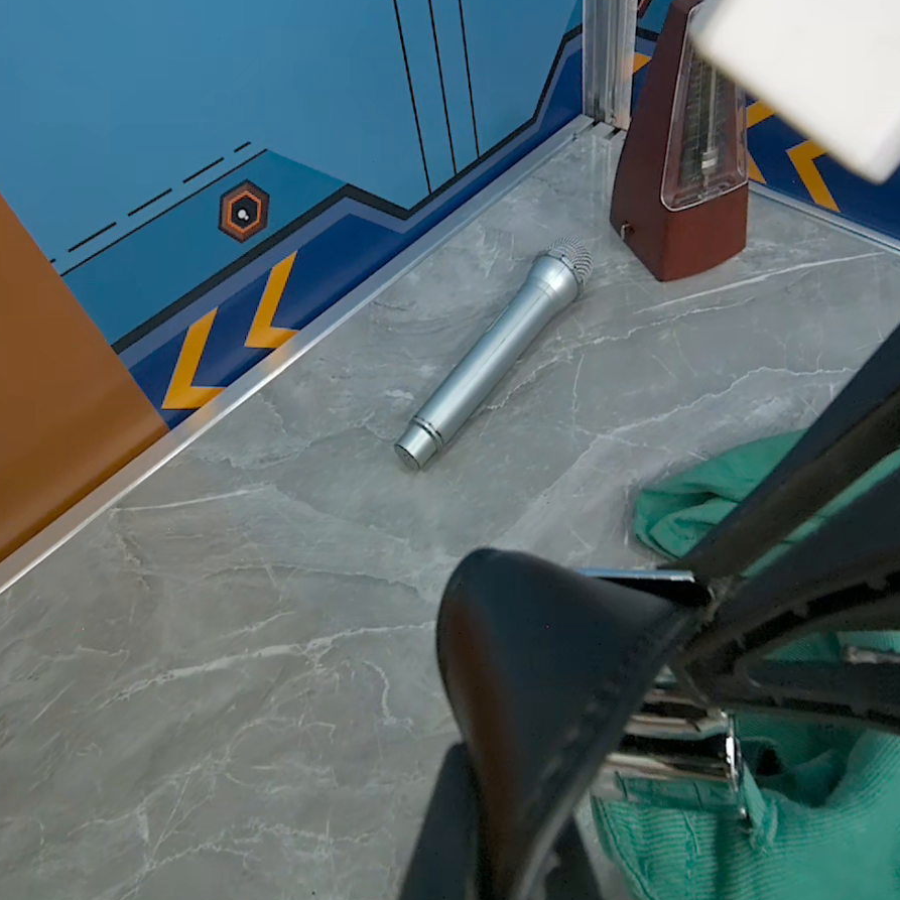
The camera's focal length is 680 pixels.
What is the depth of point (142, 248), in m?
0.492
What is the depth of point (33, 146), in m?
0.412
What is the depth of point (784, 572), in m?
0.124
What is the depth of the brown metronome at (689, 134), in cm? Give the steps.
Actual span ≈ 9.5 cm
Edge pixels: (628, 131), (744, 137)
Apparent span = √((744 - 628)² + (137 - 131)²) = 116 px
Distance from the camera = focal length × actual span / apparent span = 680 × 9.5 / 116 = 55.7 cm
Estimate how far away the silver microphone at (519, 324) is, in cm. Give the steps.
Actual span ≈ 23.3 cm
Edge pixels: (408, 467), (582, 245)
Apparent span = √((582 - 408)² + (467 - 245)²) = 282 px
Distance from the camera = focal length × actual span / apparent span = 680 × 23.3 / 282 = 56.2 cm
